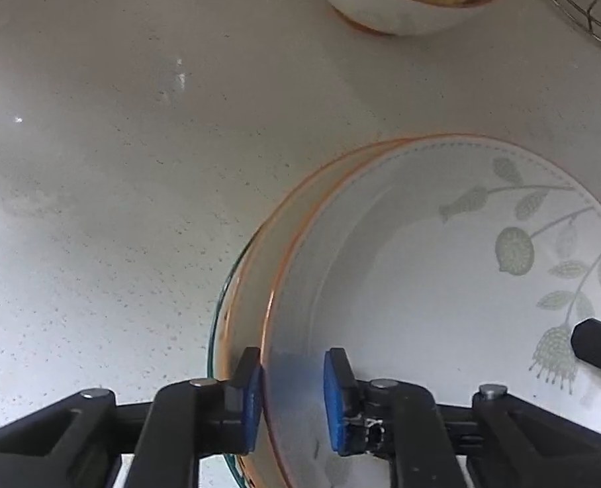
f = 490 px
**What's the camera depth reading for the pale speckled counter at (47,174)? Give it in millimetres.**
roughly 211 mm

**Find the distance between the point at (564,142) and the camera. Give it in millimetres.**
roughly 282 mm

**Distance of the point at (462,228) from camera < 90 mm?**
no

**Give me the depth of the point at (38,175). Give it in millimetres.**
roughly 210 mm

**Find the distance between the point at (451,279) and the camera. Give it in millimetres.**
roughly 197 mm

